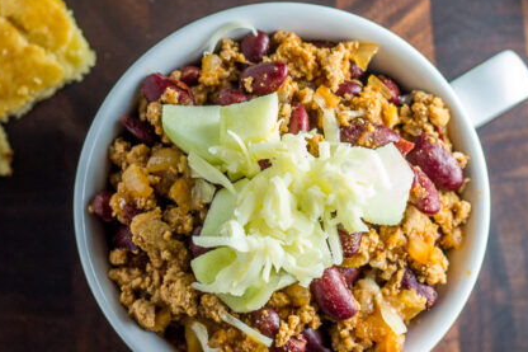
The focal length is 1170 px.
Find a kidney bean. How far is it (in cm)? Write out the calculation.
Location: (367, 134)
Edges: (339, 131), (400, 137)
Size in pixels = √((400 - 339)² + (137 - 131)²) = 61 px
True size ≈ 1.8 cm
Depth = focal length × true size / size in pixels = 1170 × 1.8 / 61 = 34.5 cm
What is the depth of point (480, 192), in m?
0.358
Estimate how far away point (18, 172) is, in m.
0.427
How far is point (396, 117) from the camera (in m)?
0.360
